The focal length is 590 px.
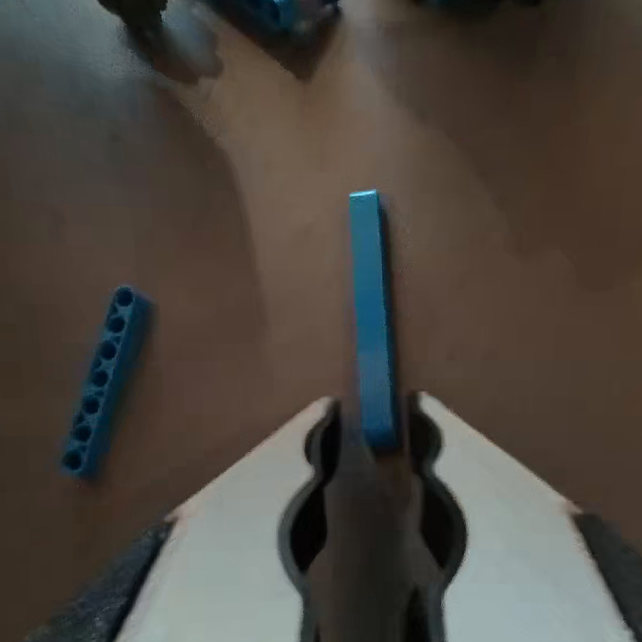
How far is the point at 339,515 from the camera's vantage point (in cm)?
15.0

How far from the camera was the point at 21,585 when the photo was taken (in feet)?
0.534

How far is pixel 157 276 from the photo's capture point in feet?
0.621

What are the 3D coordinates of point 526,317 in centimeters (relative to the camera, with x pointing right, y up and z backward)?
(5.6, 0.0, -15.8)

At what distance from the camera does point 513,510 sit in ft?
0.291

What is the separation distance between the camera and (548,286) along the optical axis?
0.525 ft

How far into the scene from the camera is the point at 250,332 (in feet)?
0.576

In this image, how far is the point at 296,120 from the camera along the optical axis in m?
0.198

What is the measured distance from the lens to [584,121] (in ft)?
0.574

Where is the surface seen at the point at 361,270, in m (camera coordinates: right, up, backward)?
(0.012, 0.012, -0.167)

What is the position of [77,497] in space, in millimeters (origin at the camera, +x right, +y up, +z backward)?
(-69, -52, -169)

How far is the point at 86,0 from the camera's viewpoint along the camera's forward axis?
232 mm
